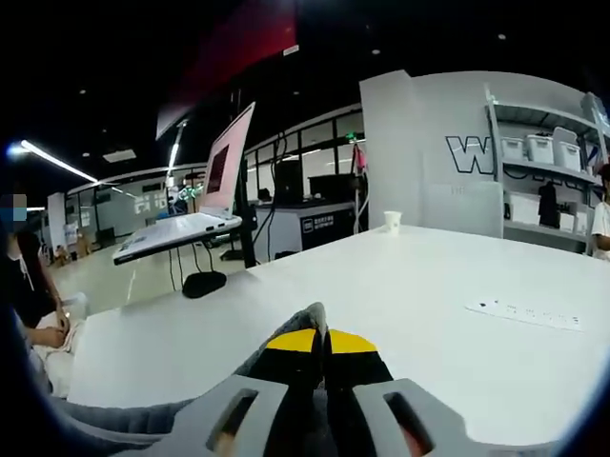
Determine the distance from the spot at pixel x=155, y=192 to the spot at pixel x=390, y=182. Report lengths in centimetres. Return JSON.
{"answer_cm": 553}
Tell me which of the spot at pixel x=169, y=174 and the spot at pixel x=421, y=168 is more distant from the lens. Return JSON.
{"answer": "spot at pixel x=169, y=174"}
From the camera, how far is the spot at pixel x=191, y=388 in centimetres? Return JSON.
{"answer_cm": 13}
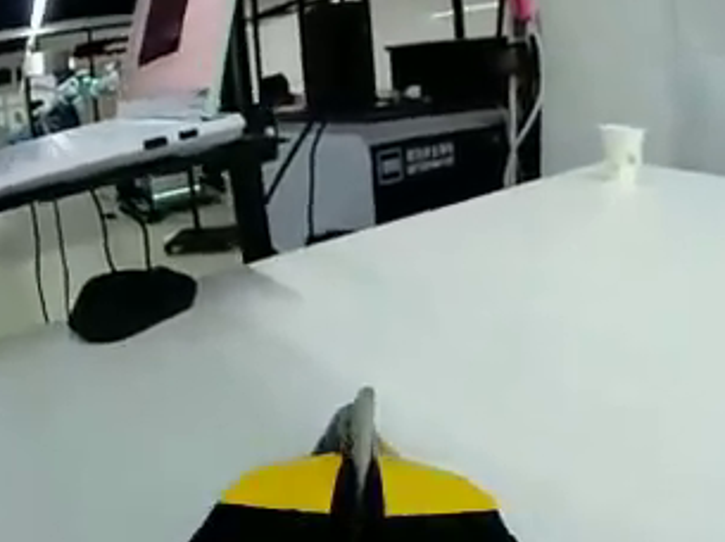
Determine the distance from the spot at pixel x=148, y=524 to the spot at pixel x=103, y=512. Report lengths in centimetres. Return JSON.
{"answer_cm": 2}
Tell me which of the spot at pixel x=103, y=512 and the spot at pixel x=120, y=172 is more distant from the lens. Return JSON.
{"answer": "spot at pixel x=120, y=172"}
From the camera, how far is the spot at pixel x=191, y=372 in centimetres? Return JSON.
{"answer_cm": 27}
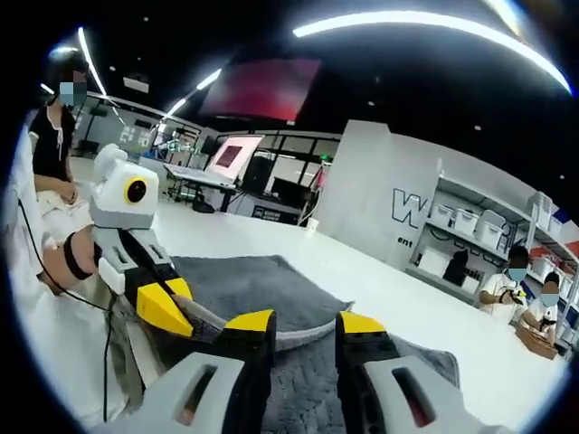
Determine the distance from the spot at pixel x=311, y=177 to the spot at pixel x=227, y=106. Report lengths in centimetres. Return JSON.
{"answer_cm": 339}
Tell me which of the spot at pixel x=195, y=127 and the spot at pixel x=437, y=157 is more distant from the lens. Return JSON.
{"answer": "spot at pixel x=195, y=127"}
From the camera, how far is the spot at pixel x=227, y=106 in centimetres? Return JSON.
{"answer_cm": 70}
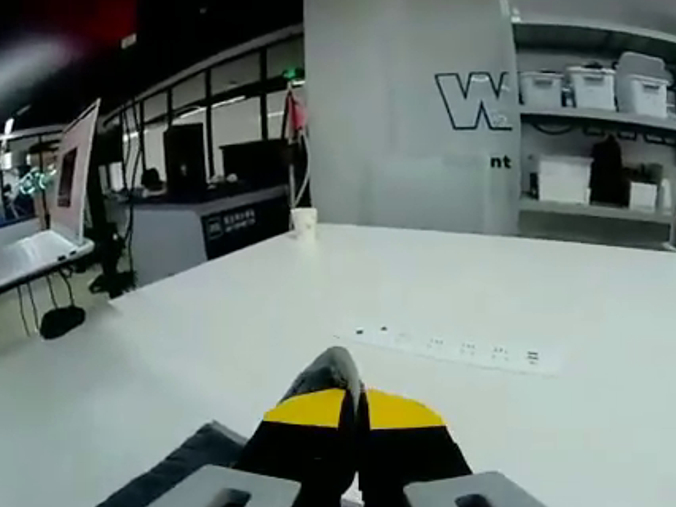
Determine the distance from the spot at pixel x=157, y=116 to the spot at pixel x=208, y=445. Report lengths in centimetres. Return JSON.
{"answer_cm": 558}
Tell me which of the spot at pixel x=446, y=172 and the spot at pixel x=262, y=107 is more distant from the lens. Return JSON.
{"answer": "spot at pixel x=262, y=107"}
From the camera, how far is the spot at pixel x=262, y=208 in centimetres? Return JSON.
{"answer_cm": 253}
